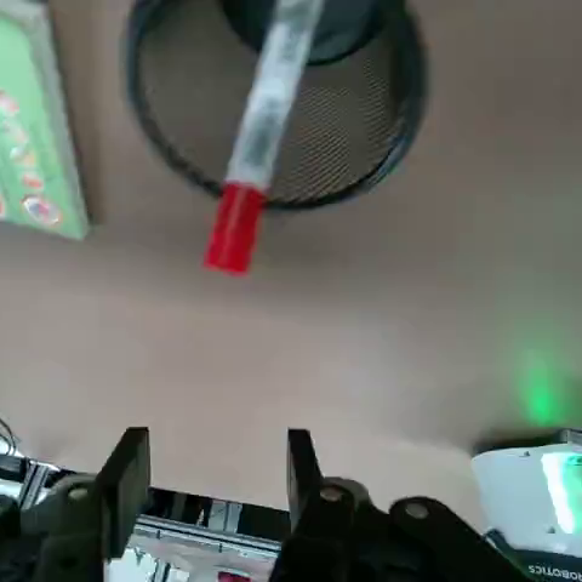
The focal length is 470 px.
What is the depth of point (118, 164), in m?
0.310
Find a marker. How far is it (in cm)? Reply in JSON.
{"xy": [261, 129], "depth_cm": 19.7}
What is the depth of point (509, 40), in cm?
20.0
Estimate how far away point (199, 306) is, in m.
0.438
